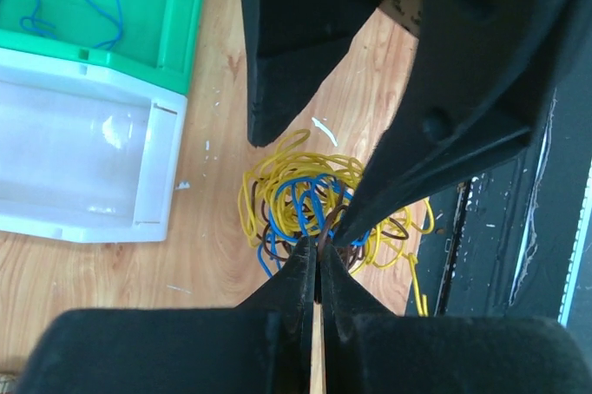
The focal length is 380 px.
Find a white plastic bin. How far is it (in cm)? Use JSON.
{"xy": [63, 129], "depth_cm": 32.2}
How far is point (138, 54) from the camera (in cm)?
32.5
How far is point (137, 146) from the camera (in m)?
0.329
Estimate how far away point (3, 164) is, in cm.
31.8
